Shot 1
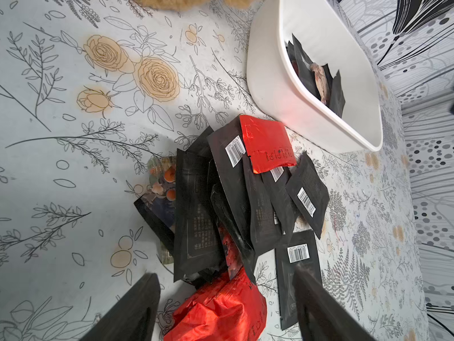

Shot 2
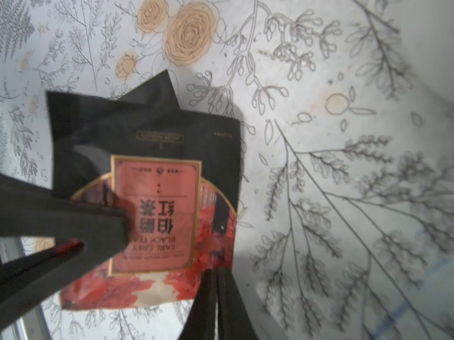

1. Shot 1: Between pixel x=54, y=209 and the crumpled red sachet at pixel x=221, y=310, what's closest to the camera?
Pixel x=54, y=209.
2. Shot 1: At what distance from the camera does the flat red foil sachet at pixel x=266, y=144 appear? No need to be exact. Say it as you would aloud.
One hundred ninety-three millimetres.
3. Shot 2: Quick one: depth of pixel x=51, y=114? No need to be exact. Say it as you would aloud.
Sixty-nine millimetres.
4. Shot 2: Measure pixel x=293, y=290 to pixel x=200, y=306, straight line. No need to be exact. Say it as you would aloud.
Forty-four millimetres.
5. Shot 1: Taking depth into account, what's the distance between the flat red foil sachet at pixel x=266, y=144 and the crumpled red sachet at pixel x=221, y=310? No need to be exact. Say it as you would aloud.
One hundred thirty-eight millimetres.
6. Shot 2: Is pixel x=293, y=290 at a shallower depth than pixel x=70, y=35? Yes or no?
Yes.
